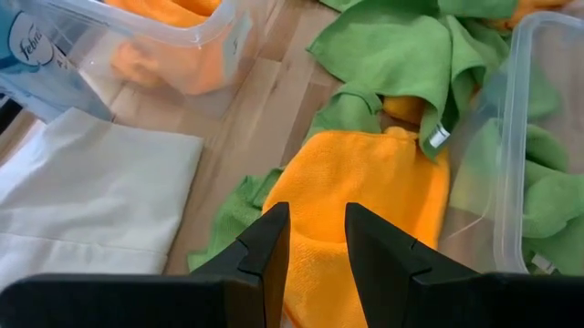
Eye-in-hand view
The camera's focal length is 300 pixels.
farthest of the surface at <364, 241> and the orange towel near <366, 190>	The orange towel near <366, 190>.
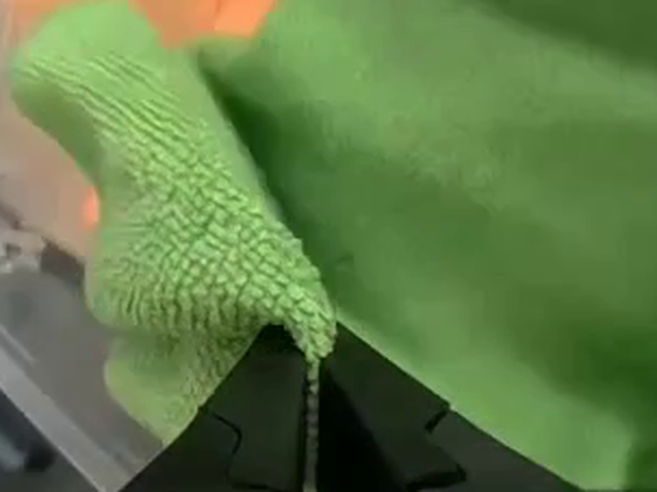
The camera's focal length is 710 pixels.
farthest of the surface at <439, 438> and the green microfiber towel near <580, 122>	The green microfiber towel near <580, 122>.
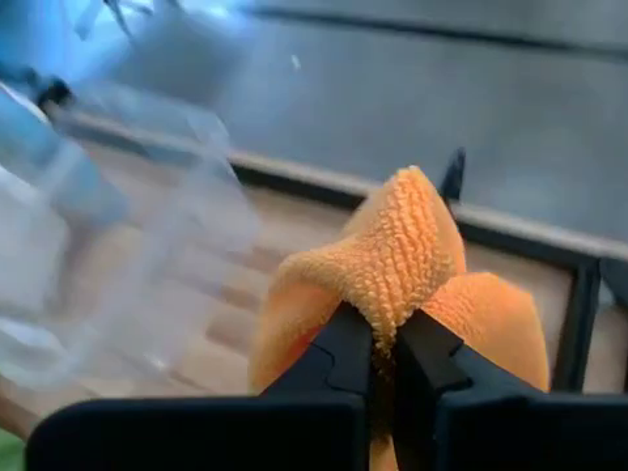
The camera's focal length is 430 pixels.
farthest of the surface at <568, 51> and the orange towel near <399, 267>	The surface at <568, 51>.
